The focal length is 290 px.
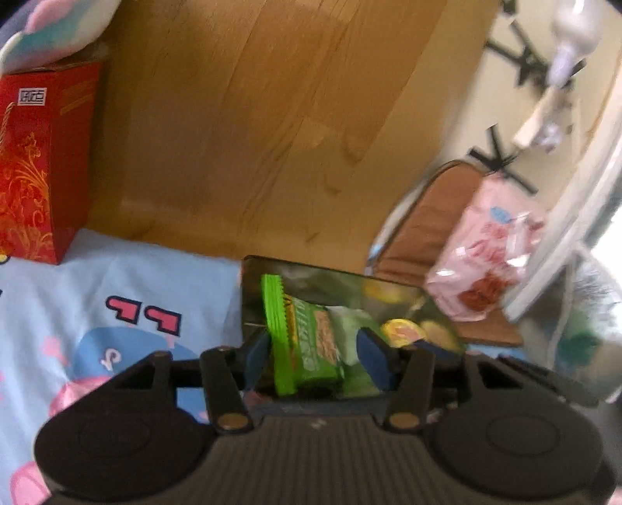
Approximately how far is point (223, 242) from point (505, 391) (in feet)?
1.164

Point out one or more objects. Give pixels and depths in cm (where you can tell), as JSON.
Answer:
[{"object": "snack box", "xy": [253, 299], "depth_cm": 18.8}, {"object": "green packet", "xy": [306, 345]}]

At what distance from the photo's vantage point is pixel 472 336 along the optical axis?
1.344ft

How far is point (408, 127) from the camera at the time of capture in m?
0.312

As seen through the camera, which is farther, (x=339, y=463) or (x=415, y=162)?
(x=415, y=162)

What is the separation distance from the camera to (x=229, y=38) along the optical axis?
0.698 ft

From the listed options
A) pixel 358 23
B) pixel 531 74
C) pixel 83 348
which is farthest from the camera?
pixel 531 74

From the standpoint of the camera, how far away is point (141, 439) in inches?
1.84

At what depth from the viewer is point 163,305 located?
0.803 ft

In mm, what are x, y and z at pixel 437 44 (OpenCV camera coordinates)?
(139, -257, 241)

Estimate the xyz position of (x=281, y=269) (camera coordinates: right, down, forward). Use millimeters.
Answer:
(-30, 3, 233)

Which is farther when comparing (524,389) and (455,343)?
(455,343)

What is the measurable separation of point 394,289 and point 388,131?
0.187 meters

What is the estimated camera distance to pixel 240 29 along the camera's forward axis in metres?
0.208

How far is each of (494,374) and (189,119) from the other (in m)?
0.333

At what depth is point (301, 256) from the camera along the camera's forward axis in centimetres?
42.5

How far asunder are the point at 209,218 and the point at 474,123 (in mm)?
395

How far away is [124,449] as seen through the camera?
4.2 centimetres
